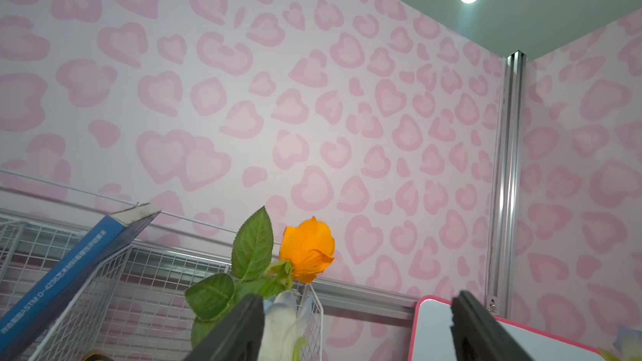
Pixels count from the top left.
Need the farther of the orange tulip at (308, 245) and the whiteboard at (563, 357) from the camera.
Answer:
the whiteboard
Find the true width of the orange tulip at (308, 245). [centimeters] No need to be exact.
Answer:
5 cm
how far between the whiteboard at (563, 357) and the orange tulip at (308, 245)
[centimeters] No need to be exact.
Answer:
41 cm
